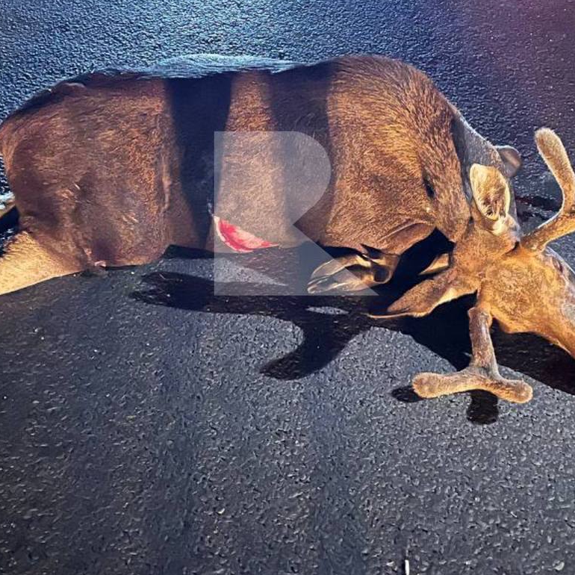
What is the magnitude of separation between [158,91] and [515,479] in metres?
2.05

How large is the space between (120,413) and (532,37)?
4.28 meters

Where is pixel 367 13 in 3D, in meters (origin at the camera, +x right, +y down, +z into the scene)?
(0.61, -2.07, 6.14)

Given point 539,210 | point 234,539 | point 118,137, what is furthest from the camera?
point 539,210

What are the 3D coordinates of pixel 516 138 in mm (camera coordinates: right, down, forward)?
(1332, -869, 4784)

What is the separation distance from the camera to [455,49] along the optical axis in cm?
571

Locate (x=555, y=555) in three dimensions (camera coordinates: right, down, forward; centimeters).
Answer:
(87, 87, 279)

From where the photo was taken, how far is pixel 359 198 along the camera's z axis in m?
3.48

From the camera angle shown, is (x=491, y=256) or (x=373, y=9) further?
(x=373, y=9)

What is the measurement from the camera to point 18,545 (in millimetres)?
2728

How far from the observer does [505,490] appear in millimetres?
2979

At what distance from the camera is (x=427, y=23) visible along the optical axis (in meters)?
6.04

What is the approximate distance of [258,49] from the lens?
5.53m

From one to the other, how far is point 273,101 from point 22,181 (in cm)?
111

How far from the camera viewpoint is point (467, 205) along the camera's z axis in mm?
3212

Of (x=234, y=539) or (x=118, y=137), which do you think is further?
(x=118, y=137)

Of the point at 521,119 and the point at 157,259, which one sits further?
the point at 521,119

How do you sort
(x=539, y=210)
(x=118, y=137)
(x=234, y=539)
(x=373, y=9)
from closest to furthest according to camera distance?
(x=234, y=539) → (x=118, y=137) → (x=539, y=210) → (x=373, y=9)

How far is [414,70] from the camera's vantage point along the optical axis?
11.4ft

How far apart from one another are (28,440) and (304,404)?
3.40 ft

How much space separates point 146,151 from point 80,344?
846 millimetres

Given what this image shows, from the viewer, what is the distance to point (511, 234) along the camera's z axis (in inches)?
121

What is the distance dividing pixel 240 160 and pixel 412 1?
363 cm
